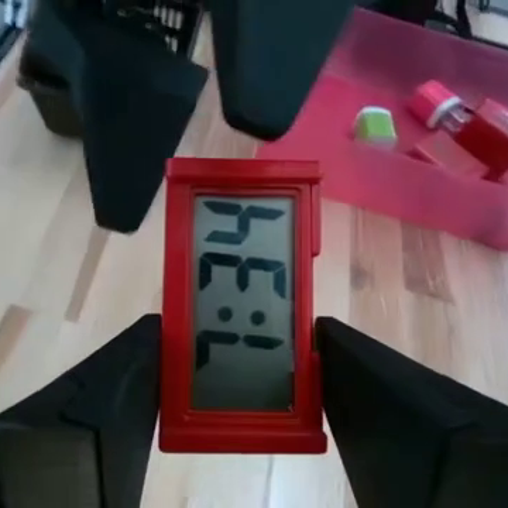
tell me up or down in the wrist image to point at the pink tray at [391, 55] Answer: Up
which way to nudge the arm for the pink tray, left or right Answer: Right
Tool tip moves 86 centimetres along its heading. Still short of the pink tray afterwards? (yes/no) Answer: No
